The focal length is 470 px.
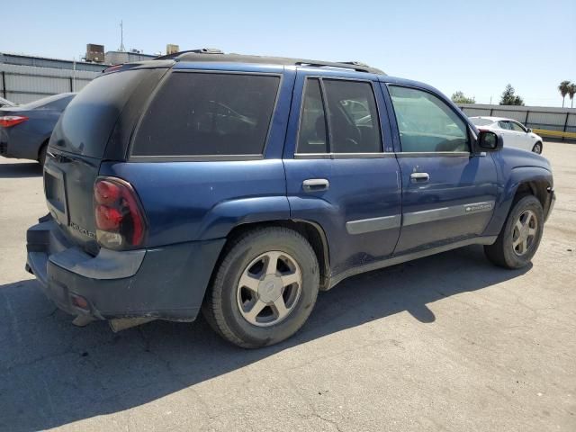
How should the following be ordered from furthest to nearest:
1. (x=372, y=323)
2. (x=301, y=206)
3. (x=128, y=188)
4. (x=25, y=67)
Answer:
1. (x=25, y=67)
2. (x=372, y=323)
3. (x=301, y=206)
4. (x=128, y=188)

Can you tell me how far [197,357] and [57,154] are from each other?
1626 millimetres

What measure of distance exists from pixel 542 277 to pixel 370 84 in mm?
2792

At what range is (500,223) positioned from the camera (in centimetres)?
465

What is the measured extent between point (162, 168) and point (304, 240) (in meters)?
1.07

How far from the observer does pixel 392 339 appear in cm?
336

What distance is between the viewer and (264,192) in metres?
2.89

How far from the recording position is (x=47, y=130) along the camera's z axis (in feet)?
27.7

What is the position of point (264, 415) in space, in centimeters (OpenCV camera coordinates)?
(-13, 105, 249)

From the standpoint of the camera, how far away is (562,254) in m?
5.61

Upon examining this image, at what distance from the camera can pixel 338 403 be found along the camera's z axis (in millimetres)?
2615

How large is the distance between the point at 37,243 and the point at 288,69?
6.95 ft

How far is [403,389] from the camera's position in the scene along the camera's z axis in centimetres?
278

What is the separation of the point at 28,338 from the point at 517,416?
3.06 meters

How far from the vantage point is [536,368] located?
3100 mm

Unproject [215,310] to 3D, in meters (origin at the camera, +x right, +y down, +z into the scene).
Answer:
(-0.44, 0.58, 2.89)

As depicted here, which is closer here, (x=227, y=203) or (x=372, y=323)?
(x=227, y=203)

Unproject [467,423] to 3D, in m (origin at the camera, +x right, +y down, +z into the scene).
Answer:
(0.96, 1.11, 2.52)

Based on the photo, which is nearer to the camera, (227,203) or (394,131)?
(227,203)

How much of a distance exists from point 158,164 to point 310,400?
5.13ft

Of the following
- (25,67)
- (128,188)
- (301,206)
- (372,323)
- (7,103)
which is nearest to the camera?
(128,188)

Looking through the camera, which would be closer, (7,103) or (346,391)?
(346,391)

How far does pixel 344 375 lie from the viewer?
2881mm
